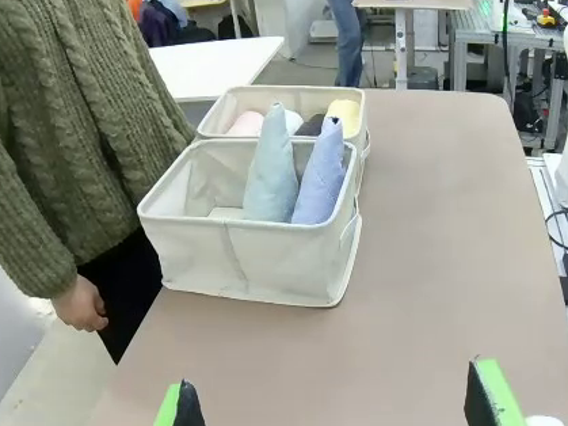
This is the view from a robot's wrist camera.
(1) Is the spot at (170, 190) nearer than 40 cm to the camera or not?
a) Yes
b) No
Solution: b) No
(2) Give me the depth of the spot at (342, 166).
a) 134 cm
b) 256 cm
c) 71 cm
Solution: c) 71 cm
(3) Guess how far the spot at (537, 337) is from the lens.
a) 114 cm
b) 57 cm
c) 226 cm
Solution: b) 57 cm
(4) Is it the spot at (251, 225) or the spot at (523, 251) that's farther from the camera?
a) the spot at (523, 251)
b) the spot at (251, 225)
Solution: a) the spot at (523, 251)
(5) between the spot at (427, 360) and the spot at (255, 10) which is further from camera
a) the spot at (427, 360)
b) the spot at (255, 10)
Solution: b) the spot at (255, 10)
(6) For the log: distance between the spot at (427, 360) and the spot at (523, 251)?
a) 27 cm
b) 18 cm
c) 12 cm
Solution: a) 27 cm
